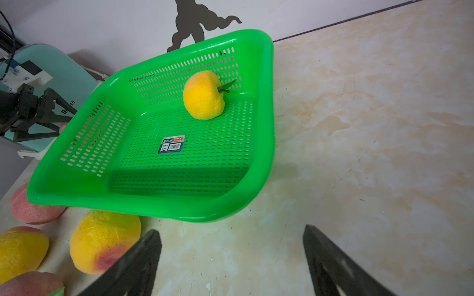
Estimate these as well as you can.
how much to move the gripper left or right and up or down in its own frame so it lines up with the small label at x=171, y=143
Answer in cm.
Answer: 12.0 left / 5.7 down
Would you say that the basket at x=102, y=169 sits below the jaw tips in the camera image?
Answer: no
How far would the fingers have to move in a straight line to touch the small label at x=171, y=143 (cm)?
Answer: 26.4
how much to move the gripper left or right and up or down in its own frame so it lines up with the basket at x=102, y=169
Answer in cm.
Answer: 26.1 left / 10.3 down
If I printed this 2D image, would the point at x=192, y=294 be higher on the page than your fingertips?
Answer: no
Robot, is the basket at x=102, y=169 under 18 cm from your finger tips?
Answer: no
